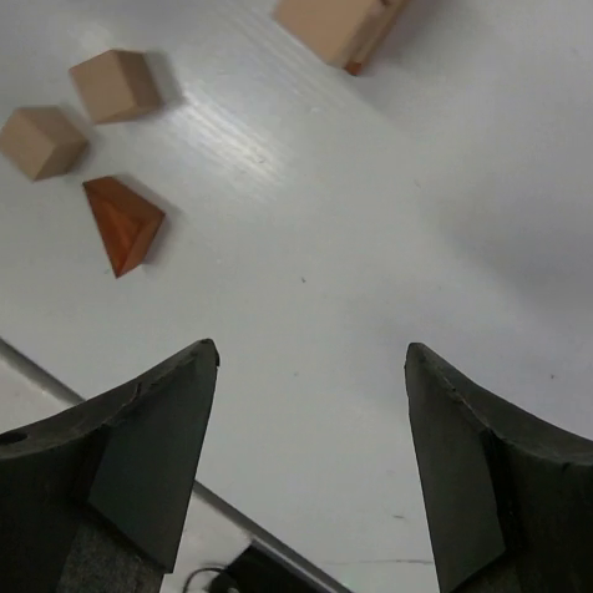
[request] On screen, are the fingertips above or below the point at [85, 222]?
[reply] Below
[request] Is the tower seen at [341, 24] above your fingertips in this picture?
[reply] Yes
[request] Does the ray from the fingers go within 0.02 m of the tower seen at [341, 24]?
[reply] No
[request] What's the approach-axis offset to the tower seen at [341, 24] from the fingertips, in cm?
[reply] Roughly 10.9 cm
